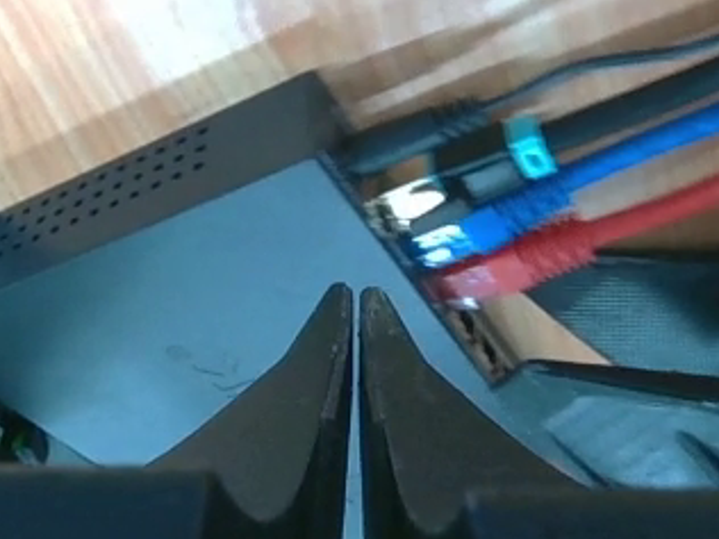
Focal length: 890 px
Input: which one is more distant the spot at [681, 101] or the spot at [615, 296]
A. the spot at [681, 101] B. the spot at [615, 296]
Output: B
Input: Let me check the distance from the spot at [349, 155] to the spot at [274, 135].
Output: 1.4 cm
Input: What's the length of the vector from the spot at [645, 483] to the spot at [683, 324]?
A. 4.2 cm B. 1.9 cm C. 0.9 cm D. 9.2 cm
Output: A
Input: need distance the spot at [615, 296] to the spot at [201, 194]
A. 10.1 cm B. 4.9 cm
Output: A
